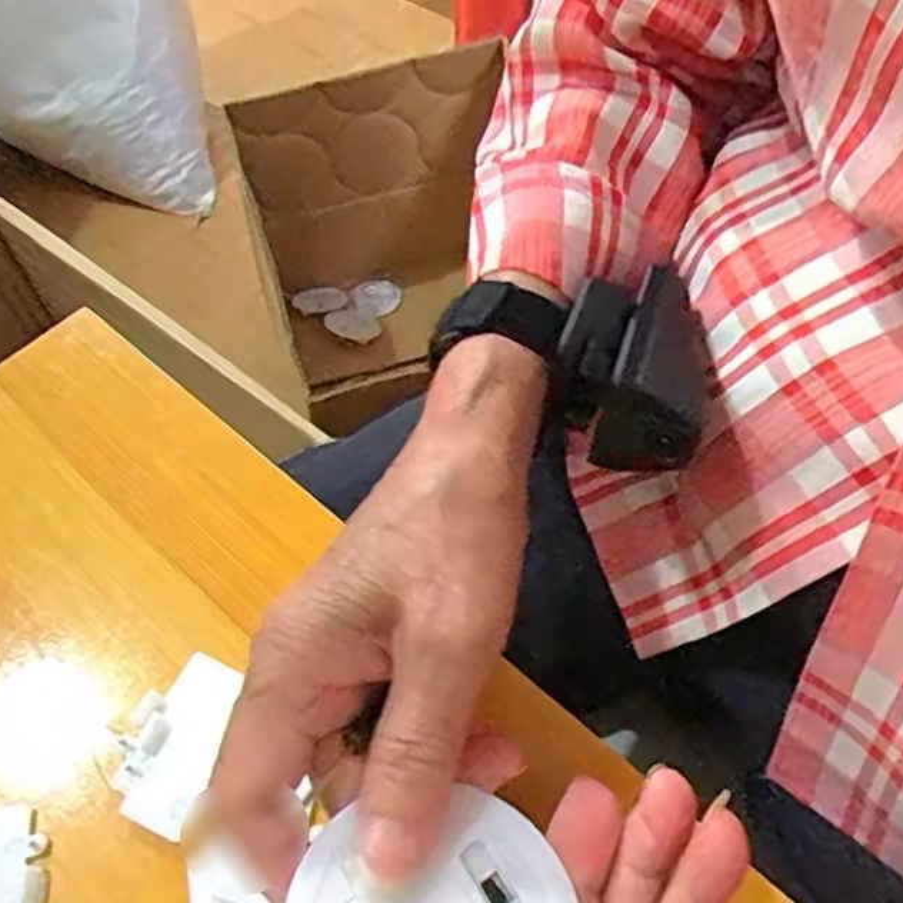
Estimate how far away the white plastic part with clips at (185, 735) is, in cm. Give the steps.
Endpoints: (210, 655), (140, 826)
Real span ≈ 5.8 cm
Span in the image = √((210 − 140)² + (826 − 655)²) = 185 px
Focal length ≈ 820 px
Depth = focal length × real span ÷ span in the image = 820 × 5.8 ÷ 185 = 25.7 cm
